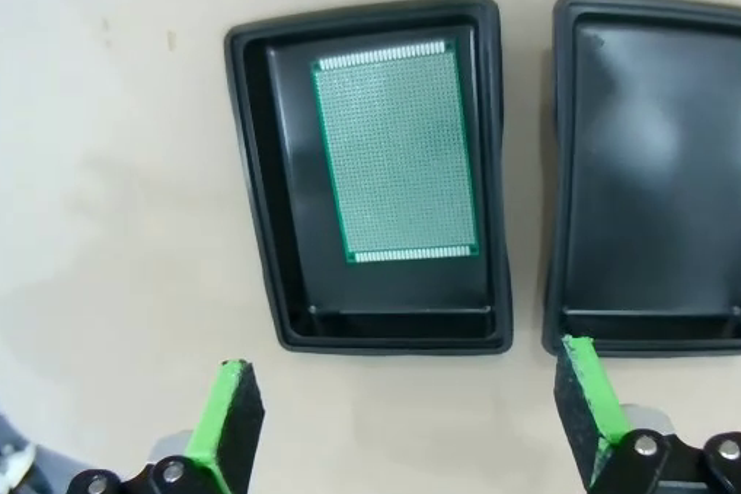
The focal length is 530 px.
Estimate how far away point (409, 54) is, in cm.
26.6
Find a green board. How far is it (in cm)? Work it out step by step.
Position in the image: (392, 114)
Edges: (382, 48), (408, 259)
Apparent span = √((408 - 382)² + (259 - 48)²) = 213 px
True span ≈ 12.0 cm
Distance = focal length × true span / apparent span = 530 × 12.0 / 213 = 29.9 cm
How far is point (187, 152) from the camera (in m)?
0.304
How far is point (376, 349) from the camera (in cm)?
29.8
